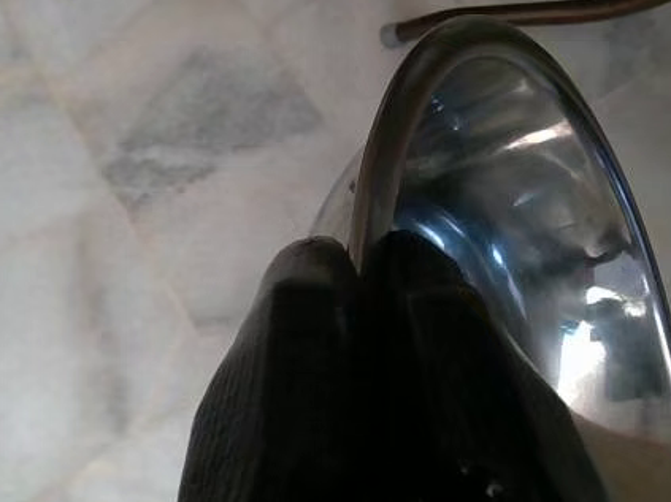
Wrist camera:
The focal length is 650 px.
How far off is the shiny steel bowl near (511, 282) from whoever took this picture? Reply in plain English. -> The estimated depth of the shiny steel bowl near (511, 282) from the camera is 8.3 in.
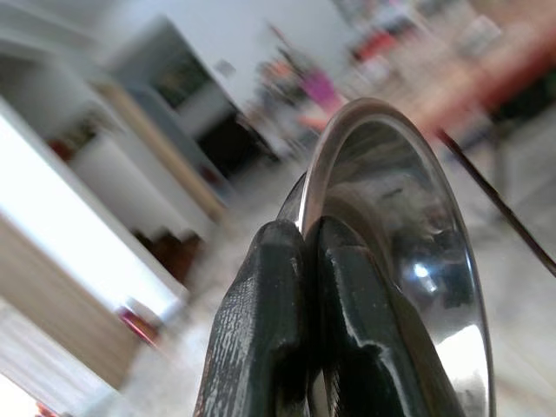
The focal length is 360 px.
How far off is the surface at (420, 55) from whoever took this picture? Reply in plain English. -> The estimated depth of the surface at (420, 55) from the camera is 36.2 in.
